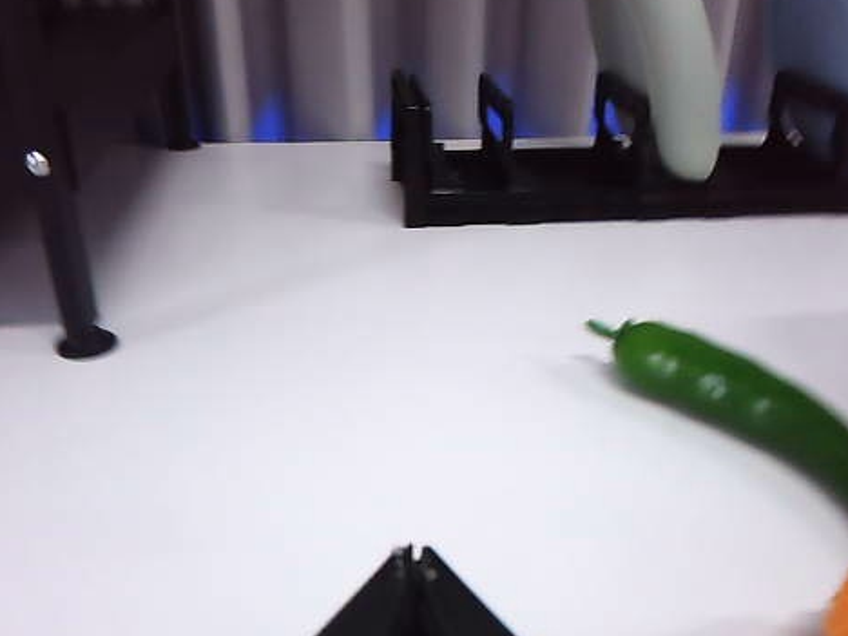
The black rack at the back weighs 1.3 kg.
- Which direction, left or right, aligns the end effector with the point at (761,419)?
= right
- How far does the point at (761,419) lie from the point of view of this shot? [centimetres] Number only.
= 33.4
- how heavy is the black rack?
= 1.3 kg
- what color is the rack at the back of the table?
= The rack is black.
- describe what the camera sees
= A white tabletop with a green pepper-like vegetable on the right, a black rack holding upright plate-like items at the back, a black-legged stand on the left, and dark gripper tips at the bottom edge.
